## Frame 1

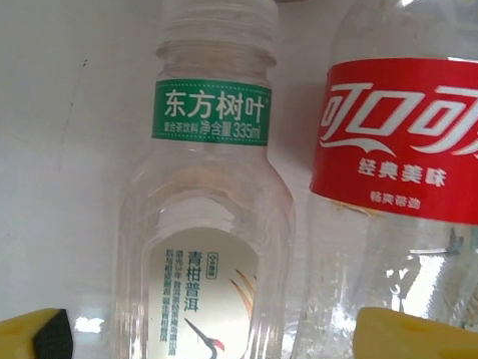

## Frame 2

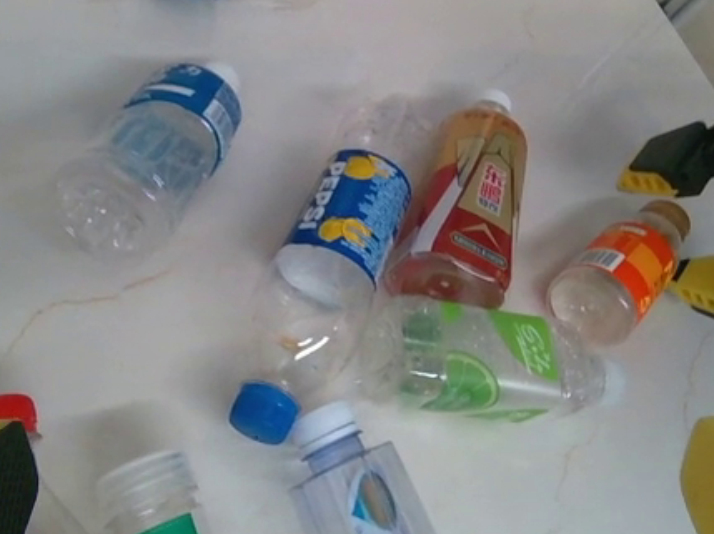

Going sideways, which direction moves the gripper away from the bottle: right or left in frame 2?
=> Right.
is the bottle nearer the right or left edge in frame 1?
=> Right.
